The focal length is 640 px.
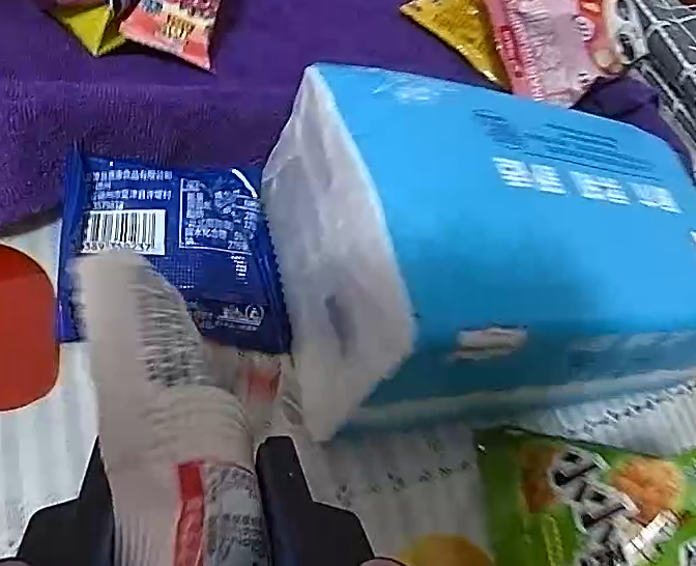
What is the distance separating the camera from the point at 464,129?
0.522 ft

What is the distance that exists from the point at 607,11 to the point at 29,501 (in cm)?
30.5

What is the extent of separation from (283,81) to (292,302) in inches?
4.45

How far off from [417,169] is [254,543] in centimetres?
8.8

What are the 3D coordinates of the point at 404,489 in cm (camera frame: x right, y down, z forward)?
(1.6, 5.3, 16.0)

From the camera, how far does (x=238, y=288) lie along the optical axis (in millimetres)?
164

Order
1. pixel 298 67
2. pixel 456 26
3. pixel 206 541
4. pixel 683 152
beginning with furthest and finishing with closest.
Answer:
1. pixel 456 26
2. pixel 683 152
3. pixel 298 67
4. pixel 206 541

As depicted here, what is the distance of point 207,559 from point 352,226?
80 millimetres

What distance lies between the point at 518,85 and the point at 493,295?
0.20 meters

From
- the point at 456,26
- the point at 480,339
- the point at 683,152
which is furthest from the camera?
the point at 456,26

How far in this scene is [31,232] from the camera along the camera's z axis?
0.531 ft

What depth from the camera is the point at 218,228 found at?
16.3 centimetres

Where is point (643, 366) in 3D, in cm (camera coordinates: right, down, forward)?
(9.2, 2.4, 17.9)

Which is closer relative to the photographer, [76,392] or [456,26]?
[76,392]

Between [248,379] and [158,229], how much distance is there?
0.04 m

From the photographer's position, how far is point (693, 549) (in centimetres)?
13.1

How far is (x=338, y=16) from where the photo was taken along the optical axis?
0.30 metres

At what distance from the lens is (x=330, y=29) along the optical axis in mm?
287

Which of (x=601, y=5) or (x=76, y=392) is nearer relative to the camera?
(x=76, y=392)

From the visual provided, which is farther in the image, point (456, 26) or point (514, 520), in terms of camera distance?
point (456, 26)

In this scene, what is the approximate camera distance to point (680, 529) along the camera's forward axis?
13.1 centimetres

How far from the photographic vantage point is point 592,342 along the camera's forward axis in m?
0.15

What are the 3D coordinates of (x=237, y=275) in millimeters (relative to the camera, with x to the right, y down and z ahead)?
(-29, -2, 163)
